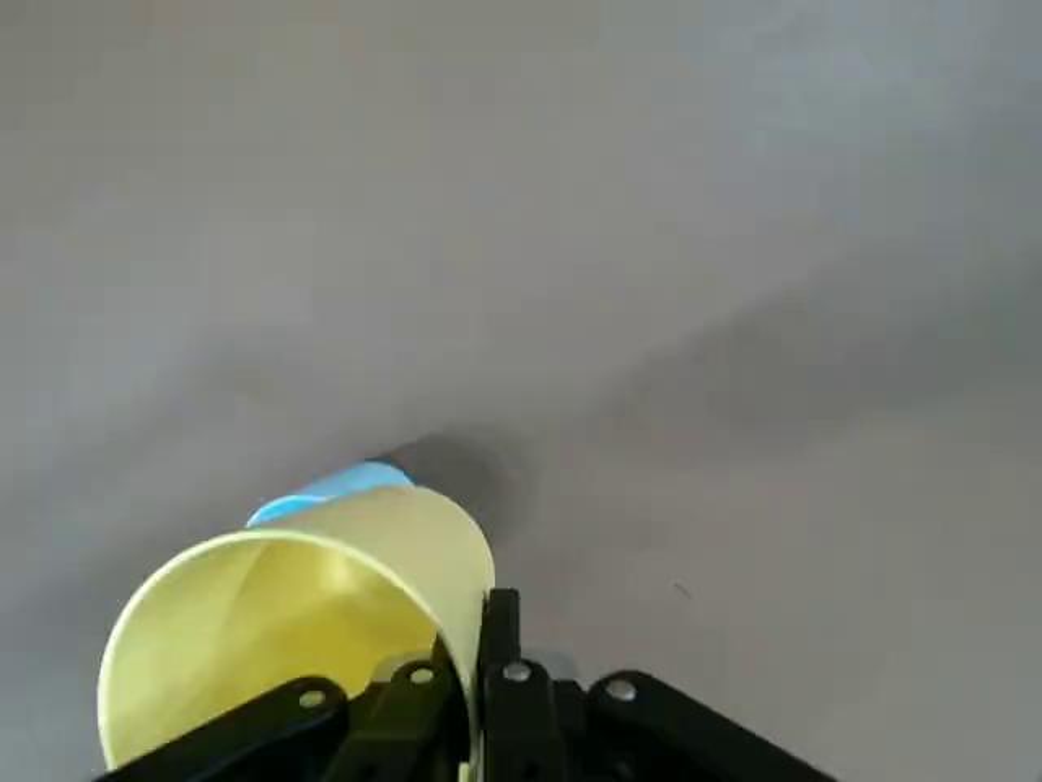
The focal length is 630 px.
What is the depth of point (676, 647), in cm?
36.1
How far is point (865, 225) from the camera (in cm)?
29.9
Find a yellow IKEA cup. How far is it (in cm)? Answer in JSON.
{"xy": [337, 587], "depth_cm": 18.9}
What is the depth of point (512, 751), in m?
0.08
